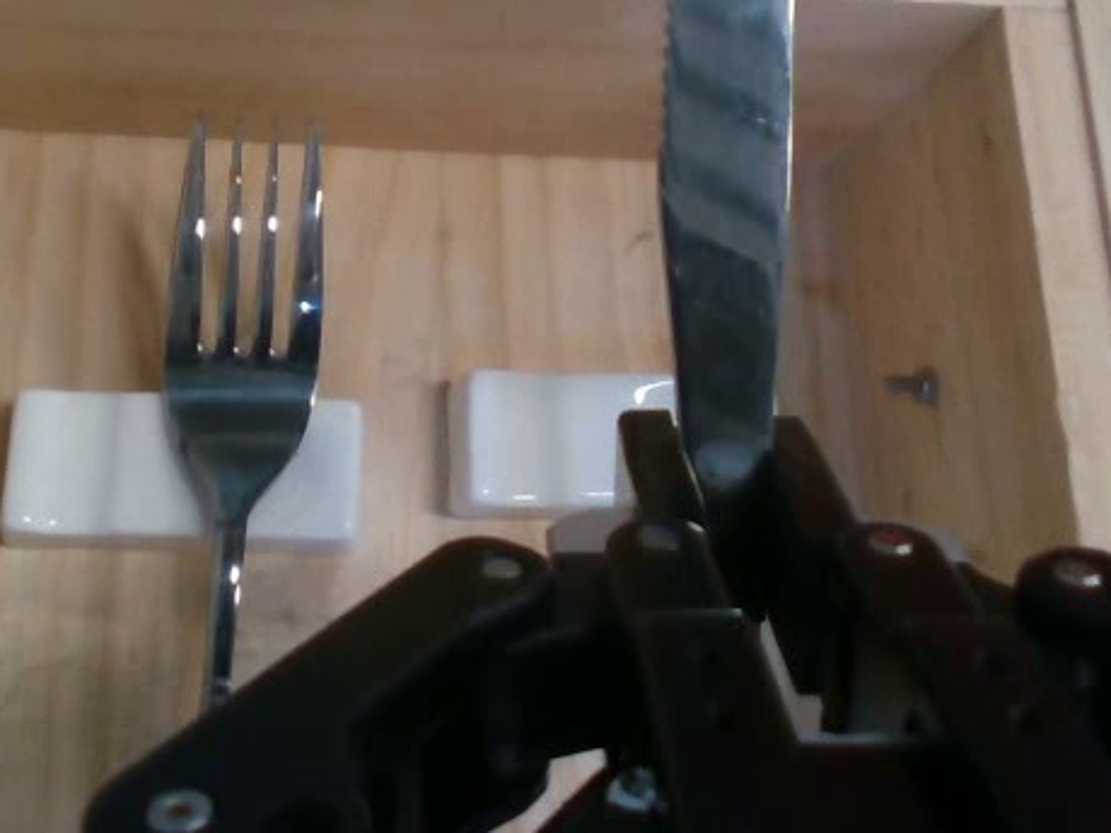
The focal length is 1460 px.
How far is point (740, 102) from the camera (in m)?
0.16
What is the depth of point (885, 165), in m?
0.36
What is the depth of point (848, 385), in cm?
37.1
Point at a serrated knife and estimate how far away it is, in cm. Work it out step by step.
Pixel: (735, 143)
Opposite edges: (663, 107), (791, 110)
Apparent size = sqrt((791 - 663)^2 + (110 - 107)^2) = 128 px
True size ≈ 1.4 cm
Distance = focal length * true size / apparent size = 1460 * 1.4 / 128 = 16.0 cm
